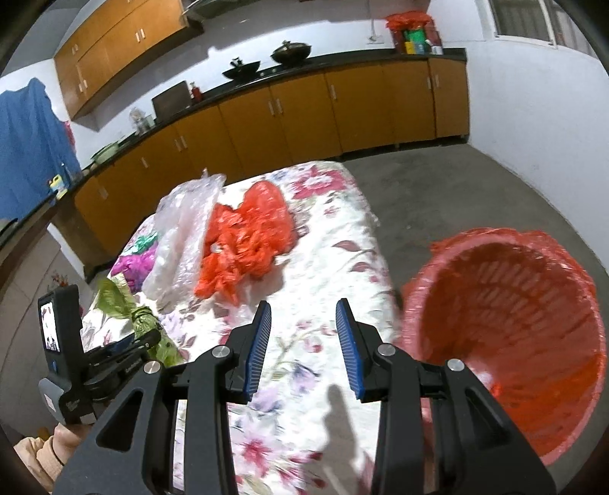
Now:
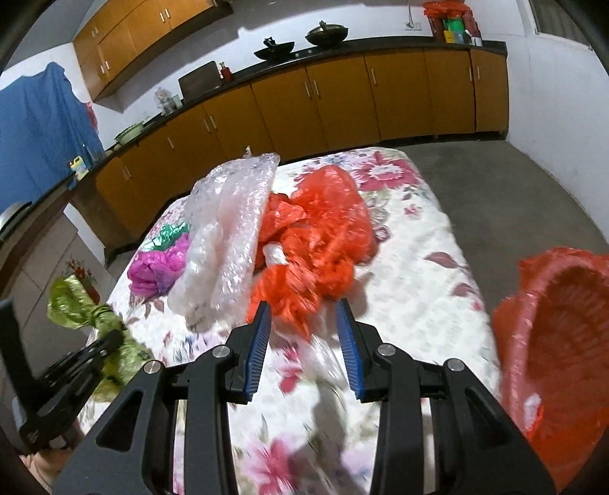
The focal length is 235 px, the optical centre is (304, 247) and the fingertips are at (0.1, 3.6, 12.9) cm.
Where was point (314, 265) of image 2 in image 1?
[238, 252]
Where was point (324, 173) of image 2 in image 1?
[256, 187]
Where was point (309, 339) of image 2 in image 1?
[238, 305]
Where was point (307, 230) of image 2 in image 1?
[238, 229]
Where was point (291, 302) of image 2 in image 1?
[222, 277]
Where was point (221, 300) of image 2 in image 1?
[178, 281]
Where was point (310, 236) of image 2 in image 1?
[239, 233]
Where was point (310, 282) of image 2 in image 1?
[231, 261]
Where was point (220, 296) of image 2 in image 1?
[178, 279]
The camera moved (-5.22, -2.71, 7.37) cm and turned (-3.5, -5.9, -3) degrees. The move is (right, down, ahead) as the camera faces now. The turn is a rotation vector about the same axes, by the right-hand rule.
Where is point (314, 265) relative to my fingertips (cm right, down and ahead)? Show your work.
Same point in image 1: (238, 252)
Lens distortion: small
Corrected for the turn = (238, 252) rotated by (3.5, 5.9, 3) degrees = (264, 235)
Shift in x = 264 - 314 = -50 px
Pixels from centre = 264 - 304 = -40 px
Depth = (focal length × move right - pixels from centre × move ahead) / shift = (235 × (-5.22) - (-40) × 7.37) / (-50) = (-1226.7 - (-294.8)) / (-50) = -931.9 / (-50) = 18.6 cm
Right of the camera = (x - centre x) × depth / focal length = (314 - 304) × 18.6 / 235 = 0.8 cm
Down from the camera = (y - centre y) × depth / focal length = (265 - 247) × 18.6 / 235 = 1.4 cm
Offset = (right, down, depth) - fingertips = (0.8, 1.4, 18.6) - (0.1, 3.6, 12.9) = (0.7, -2.2, 5.7) cm
Between the fingers? no
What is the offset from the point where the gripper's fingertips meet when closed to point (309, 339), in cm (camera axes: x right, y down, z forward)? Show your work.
Same point in image 1: (238, 305)
Lens distortion: small
Corrected for the turn = (238, 305) rotated by (3.5, 5.9, 3) degrees = (262, 286)
Shift in y = 286 - 339 = -53 px
Pixels from centre = 286 - 247 = 39 px
Depth = (focal length × move down - pixels from centre × move ahead) / shift = (235 × (-2.71) - 39 × 7.37) / (-53) = (-636.85 - 287.43) / (-53) = -924.28 / (-53) = 17.4 cm
Right of the camera ≈ 0.4 cm
Down from the camera ≈ 7.2 cm
Offset = (right, down, depth) - fingertips = (0.4, 7.2, 17.4) - (0.1, 3.6, 12.9) = (0.3, 3.6, 4.5) cm
Between the fingers? no
